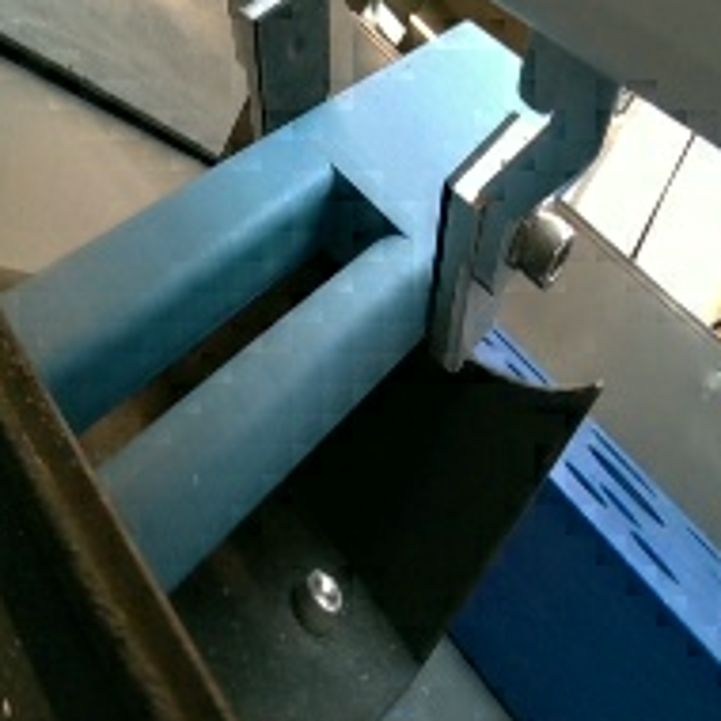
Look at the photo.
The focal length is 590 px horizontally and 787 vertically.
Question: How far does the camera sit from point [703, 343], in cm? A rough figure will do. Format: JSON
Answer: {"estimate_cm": 52}

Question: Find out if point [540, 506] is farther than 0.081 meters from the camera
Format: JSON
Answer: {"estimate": true}

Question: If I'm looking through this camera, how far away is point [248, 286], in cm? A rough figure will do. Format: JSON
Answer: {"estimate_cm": 12}

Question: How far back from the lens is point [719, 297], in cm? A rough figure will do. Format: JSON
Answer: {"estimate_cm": 57}

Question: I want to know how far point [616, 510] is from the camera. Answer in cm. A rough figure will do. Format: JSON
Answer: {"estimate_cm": 21}

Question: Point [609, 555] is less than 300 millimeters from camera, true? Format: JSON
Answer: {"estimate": true}

